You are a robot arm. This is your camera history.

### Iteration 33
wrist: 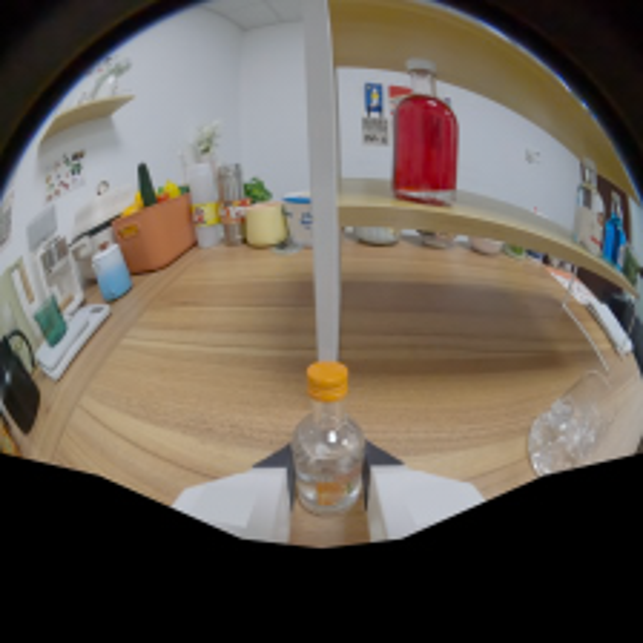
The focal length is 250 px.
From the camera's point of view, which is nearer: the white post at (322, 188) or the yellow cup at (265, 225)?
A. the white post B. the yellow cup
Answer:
A

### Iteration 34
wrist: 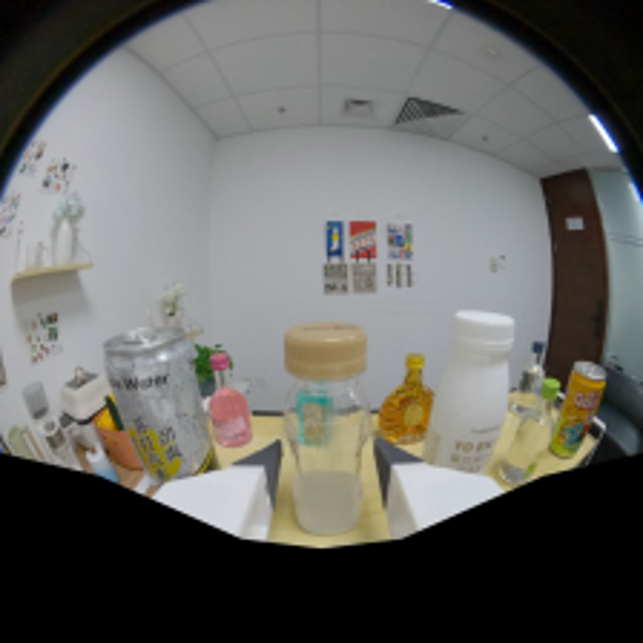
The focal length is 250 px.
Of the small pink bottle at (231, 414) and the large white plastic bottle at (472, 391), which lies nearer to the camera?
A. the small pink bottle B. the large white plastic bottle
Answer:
B
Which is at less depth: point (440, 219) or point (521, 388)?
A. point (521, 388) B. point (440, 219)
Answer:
A
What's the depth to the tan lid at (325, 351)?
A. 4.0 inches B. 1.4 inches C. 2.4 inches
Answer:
A

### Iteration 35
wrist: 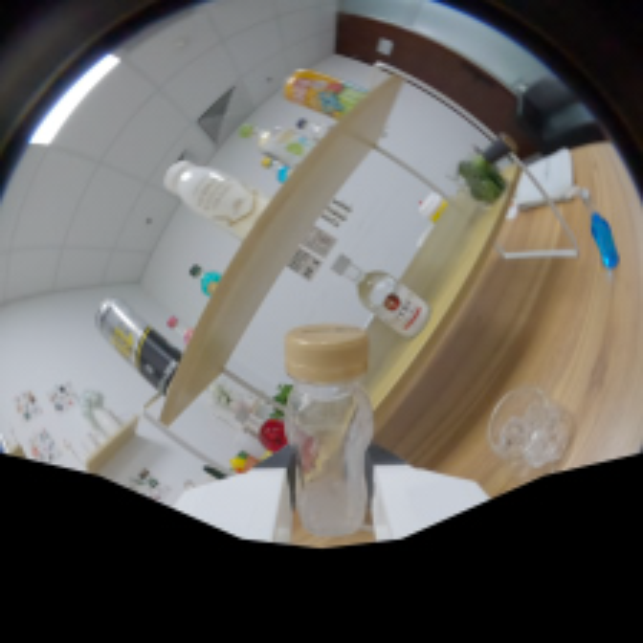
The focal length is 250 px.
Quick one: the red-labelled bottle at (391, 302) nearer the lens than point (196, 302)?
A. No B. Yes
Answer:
B
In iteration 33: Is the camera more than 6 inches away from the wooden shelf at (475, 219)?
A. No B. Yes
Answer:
A
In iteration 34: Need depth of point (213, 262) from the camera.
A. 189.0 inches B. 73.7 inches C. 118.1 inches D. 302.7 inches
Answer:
B
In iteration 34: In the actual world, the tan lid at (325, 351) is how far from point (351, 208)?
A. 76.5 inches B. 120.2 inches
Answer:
A
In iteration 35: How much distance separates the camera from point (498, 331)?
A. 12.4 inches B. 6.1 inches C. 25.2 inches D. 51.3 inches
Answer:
A
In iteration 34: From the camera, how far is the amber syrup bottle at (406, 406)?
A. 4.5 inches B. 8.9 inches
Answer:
B
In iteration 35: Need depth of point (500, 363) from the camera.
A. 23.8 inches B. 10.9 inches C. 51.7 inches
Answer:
B
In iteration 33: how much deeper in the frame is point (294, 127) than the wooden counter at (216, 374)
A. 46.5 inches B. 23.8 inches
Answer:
A
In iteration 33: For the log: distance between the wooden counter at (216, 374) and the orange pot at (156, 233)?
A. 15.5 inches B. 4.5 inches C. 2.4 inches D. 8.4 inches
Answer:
A
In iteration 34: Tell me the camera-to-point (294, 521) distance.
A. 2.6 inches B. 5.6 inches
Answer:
B
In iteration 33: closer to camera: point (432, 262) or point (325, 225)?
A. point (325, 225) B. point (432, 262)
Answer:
A
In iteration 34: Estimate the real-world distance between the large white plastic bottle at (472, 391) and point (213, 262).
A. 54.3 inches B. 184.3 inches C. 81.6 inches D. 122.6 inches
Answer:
C
